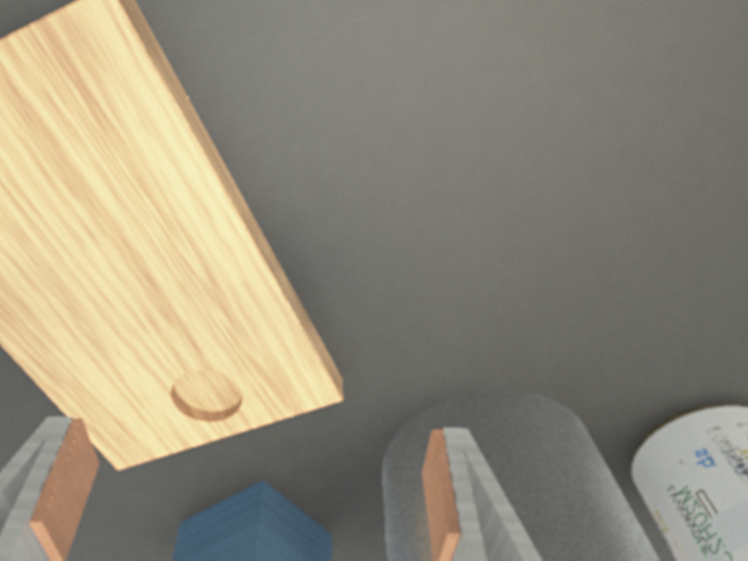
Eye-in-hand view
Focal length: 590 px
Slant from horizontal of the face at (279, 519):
90 deg
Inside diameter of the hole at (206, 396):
0.9 inches
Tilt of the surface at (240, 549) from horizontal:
90 deg
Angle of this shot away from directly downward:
34 deg
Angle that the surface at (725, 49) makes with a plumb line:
90 deg
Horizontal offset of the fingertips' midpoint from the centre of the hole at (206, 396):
2.3 inches
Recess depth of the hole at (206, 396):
0.2 inches
